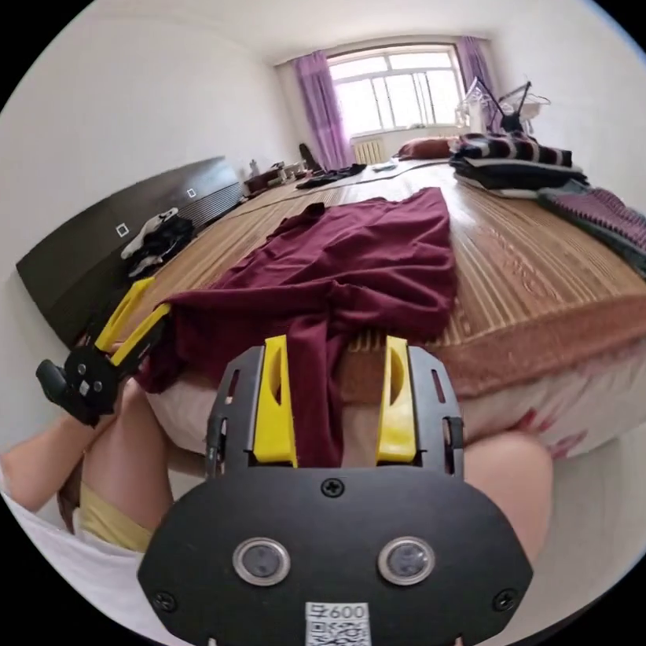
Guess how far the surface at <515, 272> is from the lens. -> 27.0 centimetres
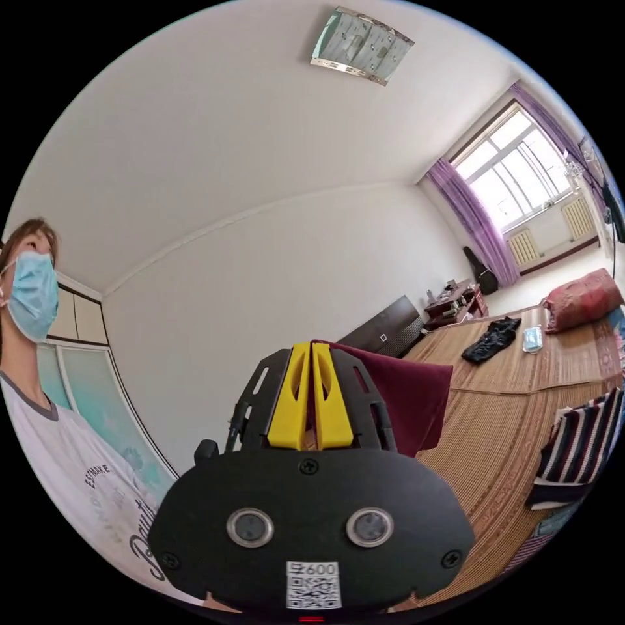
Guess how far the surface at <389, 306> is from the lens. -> 270.2 centimetres
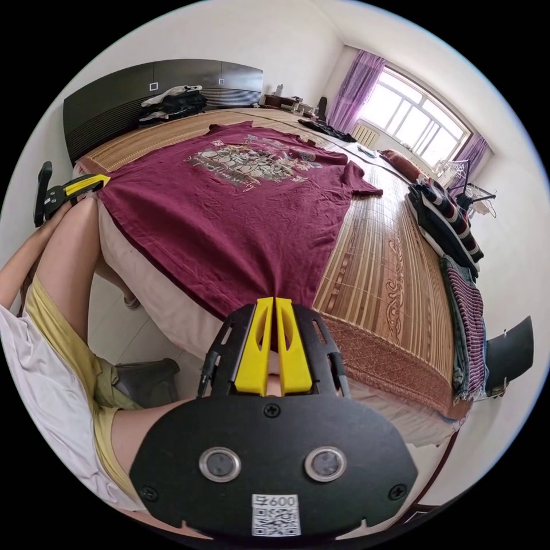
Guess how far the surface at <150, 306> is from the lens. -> 29.9 centimetres
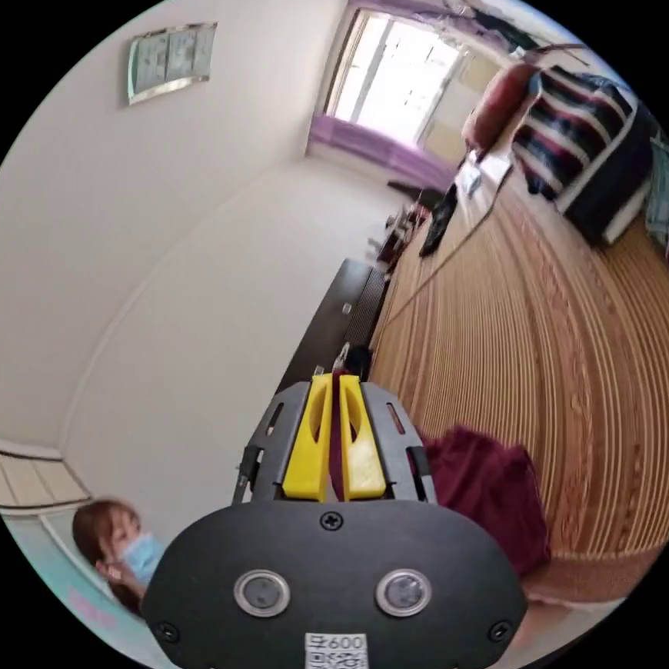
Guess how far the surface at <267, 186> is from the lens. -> 332.2 centimetres
